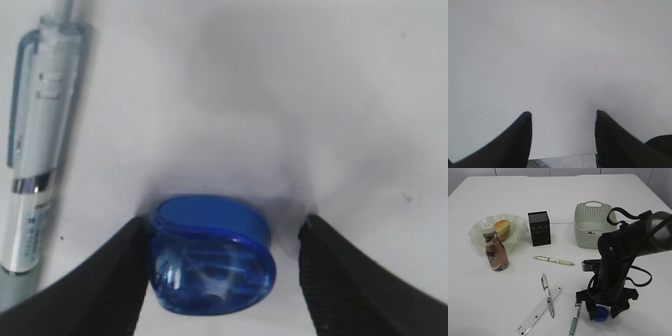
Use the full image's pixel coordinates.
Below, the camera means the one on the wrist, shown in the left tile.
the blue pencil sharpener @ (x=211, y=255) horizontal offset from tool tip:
4mm left
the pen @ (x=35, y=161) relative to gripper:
53mm left / 31mm up / 9mm back
